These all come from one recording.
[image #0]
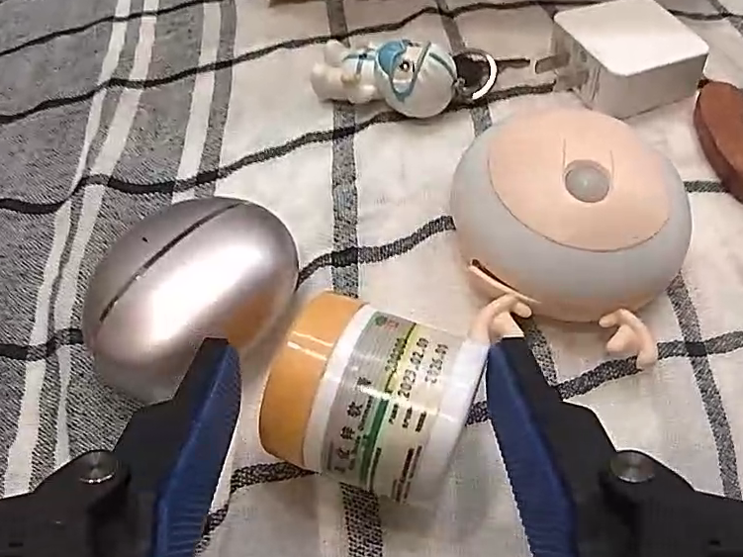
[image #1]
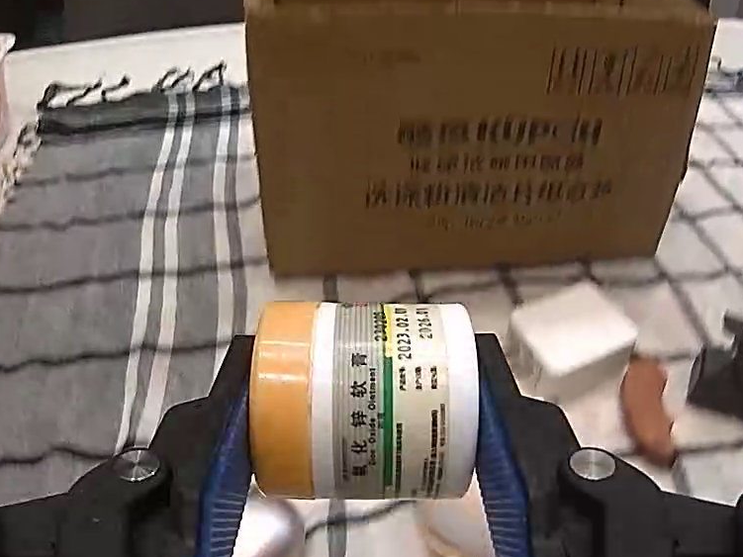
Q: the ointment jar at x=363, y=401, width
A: 3.9 cm
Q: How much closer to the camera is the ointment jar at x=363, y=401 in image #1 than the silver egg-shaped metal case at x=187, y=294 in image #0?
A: 4.6 cm
